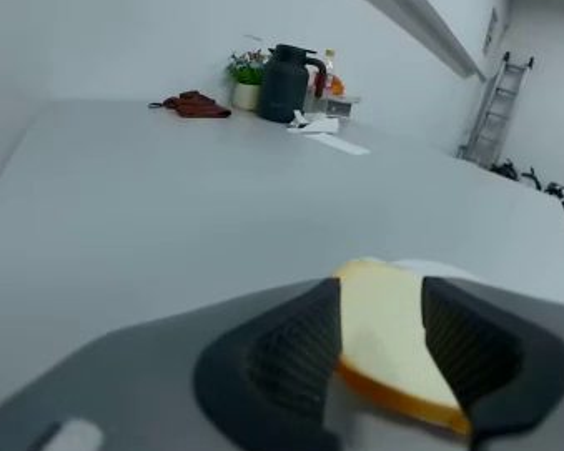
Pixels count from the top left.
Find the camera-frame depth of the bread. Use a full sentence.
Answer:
The camera sees the bread at a depth of 15 cm.
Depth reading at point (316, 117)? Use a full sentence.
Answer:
Point (316, 117) sits 65 cm from the camera.
